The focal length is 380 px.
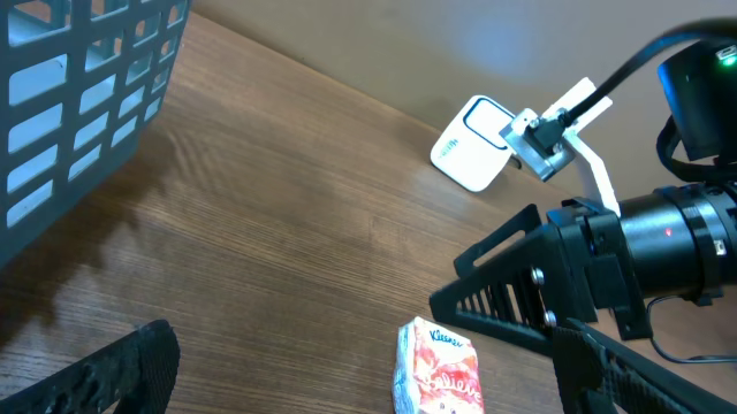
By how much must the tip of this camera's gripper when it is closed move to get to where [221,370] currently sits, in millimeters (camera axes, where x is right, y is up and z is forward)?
(-81, -57, 112)

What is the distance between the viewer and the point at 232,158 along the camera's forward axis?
33.7 cm

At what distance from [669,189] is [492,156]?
0.923 feet

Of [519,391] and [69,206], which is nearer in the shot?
[69,206]

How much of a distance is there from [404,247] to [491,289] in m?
0.165

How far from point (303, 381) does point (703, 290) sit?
221 mm

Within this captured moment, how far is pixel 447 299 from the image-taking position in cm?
20.8

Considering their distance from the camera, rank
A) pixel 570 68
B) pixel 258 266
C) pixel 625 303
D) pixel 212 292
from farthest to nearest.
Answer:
pixel 570 68 → pixel 258 266 → pixel 212 292 → pixel 625 303

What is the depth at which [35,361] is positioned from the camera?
6.83 inches

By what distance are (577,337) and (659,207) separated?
159mm

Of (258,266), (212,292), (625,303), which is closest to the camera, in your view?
(625,303)

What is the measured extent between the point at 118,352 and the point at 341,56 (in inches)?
21.64

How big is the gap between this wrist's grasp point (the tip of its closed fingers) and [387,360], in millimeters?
182

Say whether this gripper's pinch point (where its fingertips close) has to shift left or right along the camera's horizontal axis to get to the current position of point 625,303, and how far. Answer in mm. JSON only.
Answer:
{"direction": "right", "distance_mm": 123}

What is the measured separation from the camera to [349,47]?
55.1 centimetres

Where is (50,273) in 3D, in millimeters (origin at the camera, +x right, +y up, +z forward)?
(-175, -36, 202)

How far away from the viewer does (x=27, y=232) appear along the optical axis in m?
0.183

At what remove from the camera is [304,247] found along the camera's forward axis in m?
0.301

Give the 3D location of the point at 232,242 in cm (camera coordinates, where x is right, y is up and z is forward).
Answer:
(-10.0, -2.5, 27.2)

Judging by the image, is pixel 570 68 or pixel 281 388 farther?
pixel 570 68

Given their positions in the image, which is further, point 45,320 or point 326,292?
point 326,292

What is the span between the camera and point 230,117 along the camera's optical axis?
1.245ft

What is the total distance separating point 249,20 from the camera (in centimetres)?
53.2

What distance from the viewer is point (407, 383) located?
0.233 metres

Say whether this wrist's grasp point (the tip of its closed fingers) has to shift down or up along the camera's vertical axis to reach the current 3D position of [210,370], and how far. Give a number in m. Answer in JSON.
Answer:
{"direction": "down", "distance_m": 0.056}

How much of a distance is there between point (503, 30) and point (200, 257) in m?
0.496

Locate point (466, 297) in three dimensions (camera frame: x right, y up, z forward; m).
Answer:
(0.055, -0.050, 0.211)
